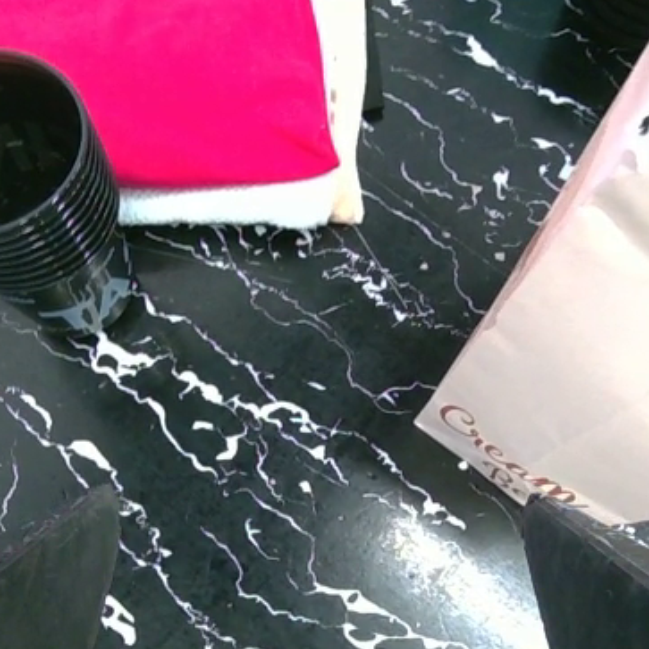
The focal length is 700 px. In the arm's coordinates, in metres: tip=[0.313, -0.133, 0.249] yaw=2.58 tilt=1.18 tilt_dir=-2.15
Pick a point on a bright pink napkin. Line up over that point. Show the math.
Bright pink napkin: at (197, 81)
Going straight down, the gripper lands at: (311, 593)
Error right in the picture ≈ -0.070 m
Error up in the picture ≈ 0.274 m
Picture right, in the arm's axes = (cos(yaw), sin(yaw)) = (cos(2.58), sin(2.58)) = (-0.846, 0.533)
Picture up, in the arm's axes = (-sin(yaw), cos(yaw)) = (-0.533, -0.846)
Move = error right · picture right + error up · picture up = -0.070 · (-0.846, 0.533) + 0.274 · (-0.533, -0.846) = (-0.087, -0.269) m
New position = tip + move = (0.313, -0.133) + (-0.087, -0.269) = (0.226, -0.402) m
Distance to move = √((-0.087)² + (-0.269)²) = 0.283 m
Lined up before the move (within 0.02 m)? 0.283 ≥ 0.02, so no
